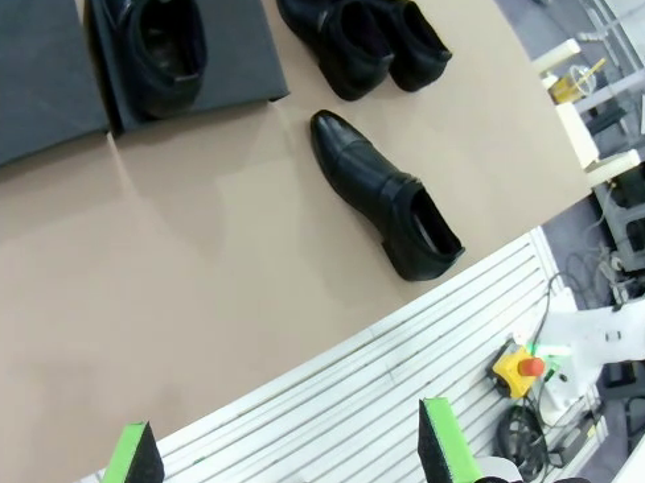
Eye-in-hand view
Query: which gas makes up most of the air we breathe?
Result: nitrogen
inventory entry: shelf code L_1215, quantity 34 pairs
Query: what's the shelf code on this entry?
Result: L_1215
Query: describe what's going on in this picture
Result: a few black dress shoes are set out on a tan surface, with dark boxes in one corner. beside it there's a white slatted surface with some cables and a yellow box with a red button. green and black gripper fingers poke in at the bottom edge.
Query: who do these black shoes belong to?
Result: can't tell from the photo
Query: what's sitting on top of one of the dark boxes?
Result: a black shoe is on it.
